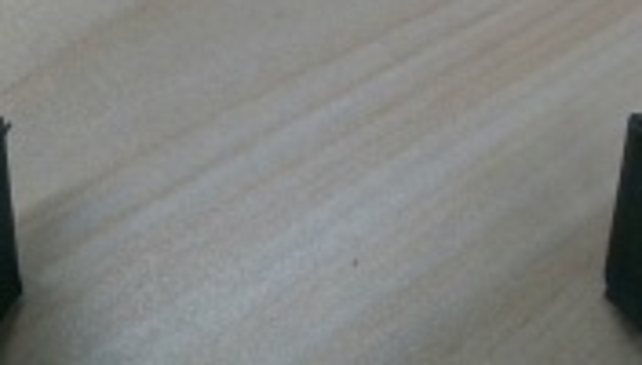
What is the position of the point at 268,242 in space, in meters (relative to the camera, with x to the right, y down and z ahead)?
(-0.007, 0.008, 0.108)

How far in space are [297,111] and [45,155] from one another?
0.121 ft

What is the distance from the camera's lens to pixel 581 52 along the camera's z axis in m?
0.125

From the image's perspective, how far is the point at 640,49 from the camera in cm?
12.6

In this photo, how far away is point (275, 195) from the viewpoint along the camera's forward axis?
0.365 ft

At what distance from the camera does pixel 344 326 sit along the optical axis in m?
0.105

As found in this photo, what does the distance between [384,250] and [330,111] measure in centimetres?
2.2

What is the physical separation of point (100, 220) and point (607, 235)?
0.228ft

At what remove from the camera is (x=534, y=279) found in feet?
0.361

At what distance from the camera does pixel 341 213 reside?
0.111 m

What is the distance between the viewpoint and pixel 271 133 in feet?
0.378

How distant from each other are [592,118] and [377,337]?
0.154 feet

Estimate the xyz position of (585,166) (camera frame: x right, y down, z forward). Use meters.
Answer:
(0.037, -0.003, 0.117)

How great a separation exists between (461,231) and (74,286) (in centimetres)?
5.2

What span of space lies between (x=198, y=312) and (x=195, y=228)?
12mm

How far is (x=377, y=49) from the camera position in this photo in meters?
0.122

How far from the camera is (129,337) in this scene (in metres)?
0.102

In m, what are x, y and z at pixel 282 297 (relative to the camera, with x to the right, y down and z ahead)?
(-0.005, 0.015, 0.106)
